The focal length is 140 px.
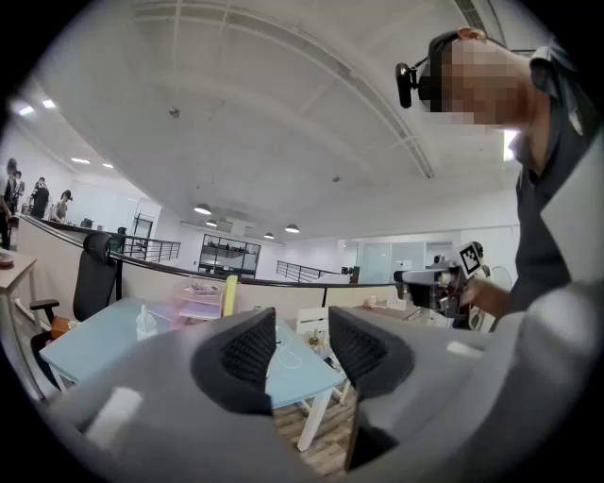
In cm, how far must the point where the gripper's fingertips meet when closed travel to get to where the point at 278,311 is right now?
121.1

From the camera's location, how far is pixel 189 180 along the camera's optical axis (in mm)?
3749

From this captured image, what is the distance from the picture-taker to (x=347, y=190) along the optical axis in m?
4.070

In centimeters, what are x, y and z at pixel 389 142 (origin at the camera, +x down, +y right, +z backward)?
(-185.3, 164.7, -217.1)

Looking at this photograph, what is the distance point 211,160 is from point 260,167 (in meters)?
1.334

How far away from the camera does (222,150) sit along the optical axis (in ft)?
9.210

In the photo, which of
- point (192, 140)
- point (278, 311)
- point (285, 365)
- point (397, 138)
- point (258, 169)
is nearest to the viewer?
point (285, 365)

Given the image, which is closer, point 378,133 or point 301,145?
point 378,133

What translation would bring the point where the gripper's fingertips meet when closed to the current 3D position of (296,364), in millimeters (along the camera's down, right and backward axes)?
(525, -39, -416)

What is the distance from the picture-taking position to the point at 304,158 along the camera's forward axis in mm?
3071

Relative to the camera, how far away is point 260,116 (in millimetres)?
2037

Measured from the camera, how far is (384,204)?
3421 millimetres

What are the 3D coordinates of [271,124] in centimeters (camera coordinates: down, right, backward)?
(-216.8, -60.9, -222.8)

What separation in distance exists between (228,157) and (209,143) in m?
0.591

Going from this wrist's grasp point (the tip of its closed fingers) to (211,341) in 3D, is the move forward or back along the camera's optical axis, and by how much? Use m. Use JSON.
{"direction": "back", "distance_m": 0.054}

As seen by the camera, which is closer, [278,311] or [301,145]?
[278,311]

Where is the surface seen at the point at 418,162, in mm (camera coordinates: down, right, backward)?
(-1552, 2331, -2200)

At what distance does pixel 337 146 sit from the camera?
2.590 m

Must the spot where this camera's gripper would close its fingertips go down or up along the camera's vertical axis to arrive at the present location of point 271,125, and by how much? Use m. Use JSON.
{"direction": "up", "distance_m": 2.220}

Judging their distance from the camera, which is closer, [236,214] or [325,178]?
[325,178]

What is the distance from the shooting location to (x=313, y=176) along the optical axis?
367.9cm

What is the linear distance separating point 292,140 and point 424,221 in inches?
132.48

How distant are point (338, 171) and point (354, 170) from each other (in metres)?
0.402

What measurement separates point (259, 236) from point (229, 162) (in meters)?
4.330

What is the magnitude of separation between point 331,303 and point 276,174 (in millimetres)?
3507

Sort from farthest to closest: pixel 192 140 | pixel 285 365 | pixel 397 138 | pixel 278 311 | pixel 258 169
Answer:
pixel 258 169 > pixel 192 140 > pixel 397 138 > pixel 278 311 > pixel 285 365

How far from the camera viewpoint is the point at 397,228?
10.028ft
